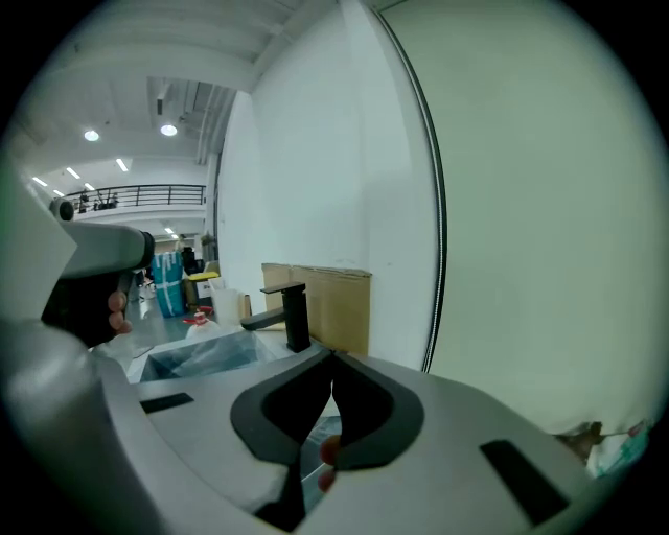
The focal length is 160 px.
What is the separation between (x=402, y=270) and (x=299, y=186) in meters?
0.475

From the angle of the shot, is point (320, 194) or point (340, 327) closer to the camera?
point (340, 327)

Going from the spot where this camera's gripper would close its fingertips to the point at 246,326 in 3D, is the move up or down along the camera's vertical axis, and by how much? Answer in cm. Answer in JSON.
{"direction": "down", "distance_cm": 7.2}

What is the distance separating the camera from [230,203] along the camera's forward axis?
1.307 m

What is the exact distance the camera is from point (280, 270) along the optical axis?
24.31 inches

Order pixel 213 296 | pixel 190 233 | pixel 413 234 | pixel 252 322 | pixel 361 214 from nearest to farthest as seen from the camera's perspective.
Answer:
1. pixel 413 234
2. pixel 252 322
3. pixel 361 214
4. pixel 213 296
5. pixel 190 233

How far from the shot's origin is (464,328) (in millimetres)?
363

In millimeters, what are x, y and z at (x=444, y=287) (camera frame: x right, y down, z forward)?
(322, 59, 400)

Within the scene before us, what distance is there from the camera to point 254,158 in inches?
33.69

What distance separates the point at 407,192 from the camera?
10.13 inches

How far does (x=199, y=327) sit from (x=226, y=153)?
2.233 m

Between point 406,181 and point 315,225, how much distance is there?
1.012 feet

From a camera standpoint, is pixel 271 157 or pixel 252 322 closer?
pixel 252 322

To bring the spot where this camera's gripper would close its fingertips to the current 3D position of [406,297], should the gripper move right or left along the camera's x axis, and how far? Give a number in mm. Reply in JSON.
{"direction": "right", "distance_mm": 142}

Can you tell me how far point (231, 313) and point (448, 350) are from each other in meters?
1.329

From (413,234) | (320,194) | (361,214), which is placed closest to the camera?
(413,234)

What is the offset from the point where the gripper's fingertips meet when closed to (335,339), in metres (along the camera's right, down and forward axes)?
(0.009, 0.145, 0.306)

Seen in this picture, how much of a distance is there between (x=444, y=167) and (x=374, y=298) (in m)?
0.437

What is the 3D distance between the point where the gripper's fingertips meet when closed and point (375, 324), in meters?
0.254

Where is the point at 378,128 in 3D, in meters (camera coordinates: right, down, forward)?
(0.099, -0.311, 0.273)

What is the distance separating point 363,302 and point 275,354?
0.846 ft

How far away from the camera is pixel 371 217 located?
0.316 metres

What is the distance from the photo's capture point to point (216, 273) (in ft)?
6.940

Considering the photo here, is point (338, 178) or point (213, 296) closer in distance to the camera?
point (338, 178)

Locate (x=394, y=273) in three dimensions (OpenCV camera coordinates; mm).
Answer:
(116, 11, 291)

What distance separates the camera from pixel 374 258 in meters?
0.319

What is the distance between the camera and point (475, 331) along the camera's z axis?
34.2 cm
